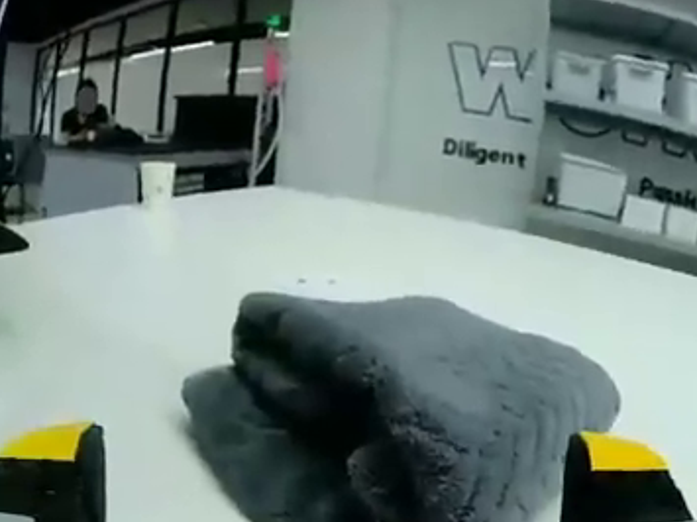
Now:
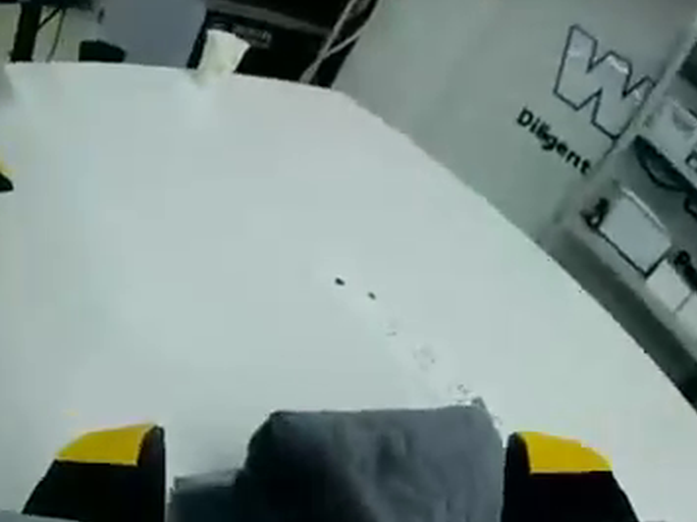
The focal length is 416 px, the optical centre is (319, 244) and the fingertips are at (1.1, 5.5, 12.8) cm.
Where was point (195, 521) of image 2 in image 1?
[204, 403]
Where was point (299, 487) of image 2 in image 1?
[292, 344]
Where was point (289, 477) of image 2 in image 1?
[278, 338]
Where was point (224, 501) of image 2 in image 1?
[228, 379]
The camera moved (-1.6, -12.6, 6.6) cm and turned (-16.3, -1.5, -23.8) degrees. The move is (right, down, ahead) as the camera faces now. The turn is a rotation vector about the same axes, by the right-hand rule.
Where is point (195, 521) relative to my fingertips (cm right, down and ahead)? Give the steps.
In image 1: (204, 403)
Lens distortion: too large to triangulate
Estimated depth: about 15.6 cm
Right of the camera: about -5.8 cm
Down from the camera: about 12.8 cm
Offset = (right, down, depth) - fingertips = (-5.8, 12.8, 15.6) - (1.1, 5.5, 12.8) = (-6.9, 7.3, 2.8) cm
Between the fingers? no
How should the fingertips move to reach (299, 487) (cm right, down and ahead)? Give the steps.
In image 1: (292, 344)
Lens distortion: too large to triangulate
Estimated depth: about 14.6 cm
Right of the camera: about -0.8 cm
Down from the camera: about 9.7 cm
Offset = (right, down, depth) - fingertips = (-0.8, 9.7, 14.6) - (1.1, 5.5, 12.8) = (-1.9, 4.2, 1.8) cm
Between the fingers? no
